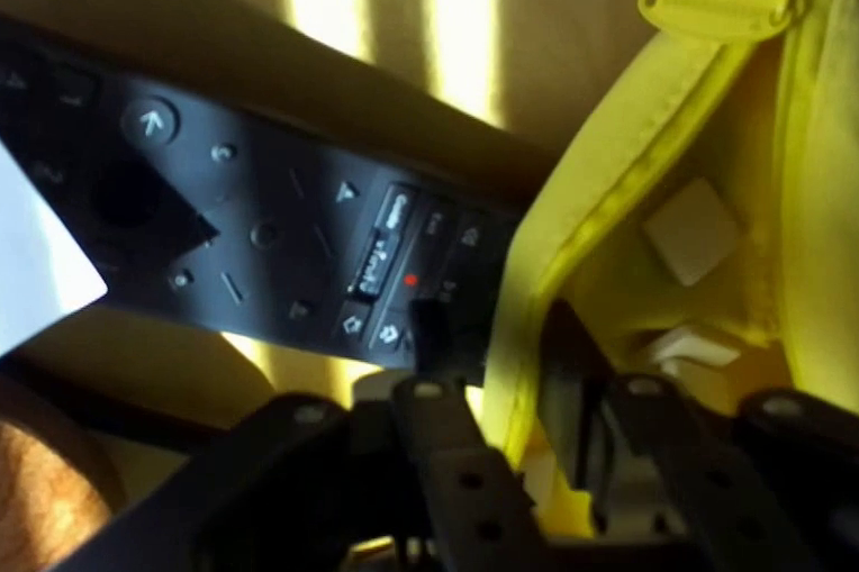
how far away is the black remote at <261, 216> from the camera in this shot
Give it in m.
around 0.158 m
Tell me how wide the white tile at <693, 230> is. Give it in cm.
around 1.7 cm
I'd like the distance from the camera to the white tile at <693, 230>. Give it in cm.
around 17.2 cm
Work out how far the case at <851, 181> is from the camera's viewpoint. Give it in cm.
around 15.6 cm
